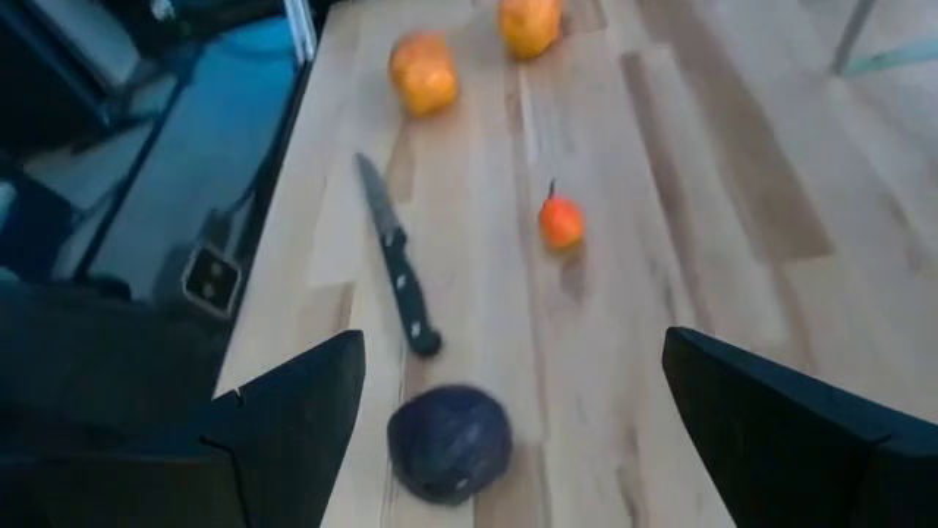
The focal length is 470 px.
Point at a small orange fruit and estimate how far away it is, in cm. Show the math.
Position in the image: (421, 71)
Opposite edges: (408, 34), (435, 109)
Size in the image = sqrt((435 - 408)**2 + (109 - 34)**2) = 80 px
Actual size ~ 6.9 cm
Distance = focal length * actual size / size in the image = 470 * 6.9 / 80 = 40.5 cm
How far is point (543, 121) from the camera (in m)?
0.39
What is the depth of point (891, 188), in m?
0.29
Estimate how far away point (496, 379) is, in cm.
28.4
